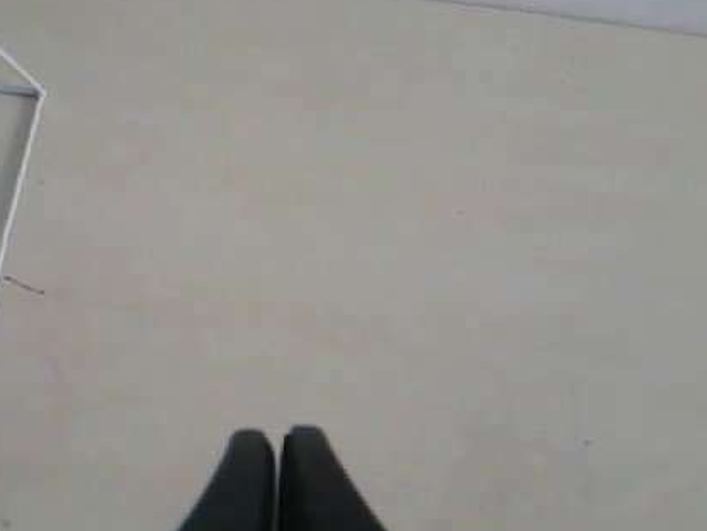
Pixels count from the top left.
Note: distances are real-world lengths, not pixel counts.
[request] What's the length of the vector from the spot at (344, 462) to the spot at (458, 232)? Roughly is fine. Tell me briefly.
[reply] It's about 15 cm.
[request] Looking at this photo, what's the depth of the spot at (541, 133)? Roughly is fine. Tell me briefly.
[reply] The spot at (541, 133) sits about 51 cm away.
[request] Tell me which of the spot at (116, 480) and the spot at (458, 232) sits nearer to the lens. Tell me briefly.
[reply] Closer: the spot at (116, 480)
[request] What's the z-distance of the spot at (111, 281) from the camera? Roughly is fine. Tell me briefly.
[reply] Close to 43 cm.
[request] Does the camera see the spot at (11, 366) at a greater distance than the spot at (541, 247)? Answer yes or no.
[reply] no
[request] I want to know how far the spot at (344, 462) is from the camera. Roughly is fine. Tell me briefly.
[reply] Its depth is about 40 cm.
